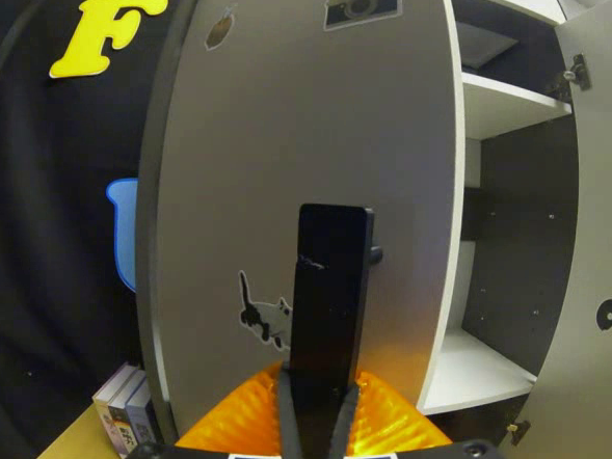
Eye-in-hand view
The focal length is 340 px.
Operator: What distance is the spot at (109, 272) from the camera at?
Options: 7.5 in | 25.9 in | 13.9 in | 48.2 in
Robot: 25.9 in
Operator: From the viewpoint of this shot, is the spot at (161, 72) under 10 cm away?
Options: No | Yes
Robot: No
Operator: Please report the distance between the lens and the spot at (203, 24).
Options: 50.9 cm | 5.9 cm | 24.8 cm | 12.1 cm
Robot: 24.8 cm
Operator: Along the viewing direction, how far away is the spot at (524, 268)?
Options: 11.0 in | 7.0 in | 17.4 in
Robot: 17.4 in
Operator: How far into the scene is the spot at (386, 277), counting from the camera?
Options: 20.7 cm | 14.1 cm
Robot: 14.1 cm
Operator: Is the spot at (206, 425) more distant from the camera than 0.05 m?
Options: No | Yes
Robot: Yes
